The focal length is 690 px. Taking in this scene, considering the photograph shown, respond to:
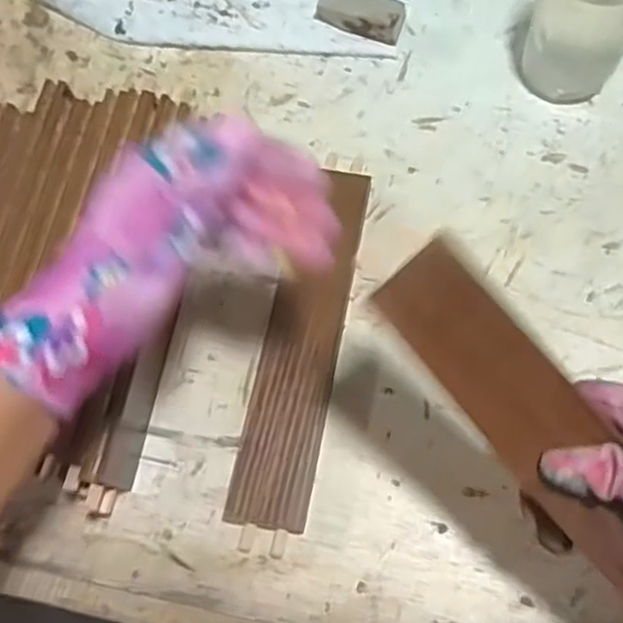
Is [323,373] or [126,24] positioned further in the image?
[126,24]

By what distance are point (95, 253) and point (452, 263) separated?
152 mm

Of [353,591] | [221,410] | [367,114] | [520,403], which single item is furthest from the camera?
[367,114]

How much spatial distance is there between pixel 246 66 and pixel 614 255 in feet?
1.099

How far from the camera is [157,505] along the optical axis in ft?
1.525

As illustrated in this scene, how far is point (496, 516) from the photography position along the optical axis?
1.446 ft

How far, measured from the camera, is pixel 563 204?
1.686 ft

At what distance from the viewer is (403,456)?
461mm

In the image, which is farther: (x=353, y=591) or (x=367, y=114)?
(x=367, y=114)

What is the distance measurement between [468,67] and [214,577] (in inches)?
17.09

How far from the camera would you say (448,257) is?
30.5cm

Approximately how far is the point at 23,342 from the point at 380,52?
39.8cm

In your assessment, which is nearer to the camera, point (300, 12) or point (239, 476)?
point (239, 476)

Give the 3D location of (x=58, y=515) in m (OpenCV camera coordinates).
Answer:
(-0.161, 0.132, 0.470)

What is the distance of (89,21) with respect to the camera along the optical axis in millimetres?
599

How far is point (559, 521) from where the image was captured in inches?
12.77

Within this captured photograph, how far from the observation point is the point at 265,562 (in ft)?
1.468

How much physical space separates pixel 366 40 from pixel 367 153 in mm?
106

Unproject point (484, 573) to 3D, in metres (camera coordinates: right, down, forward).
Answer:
(0.111, 0.167, 0.432)

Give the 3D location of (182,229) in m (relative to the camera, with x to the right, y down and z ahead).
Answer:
(-0.053, -0.035, 0.299)

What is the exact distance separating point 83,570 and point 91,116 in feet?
1.006

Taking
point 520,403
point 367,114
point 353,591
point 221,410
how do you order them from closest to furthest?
point 520,403
point 353,591
point 221,410
point 367,114

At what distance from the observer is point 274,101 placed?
0.564 m
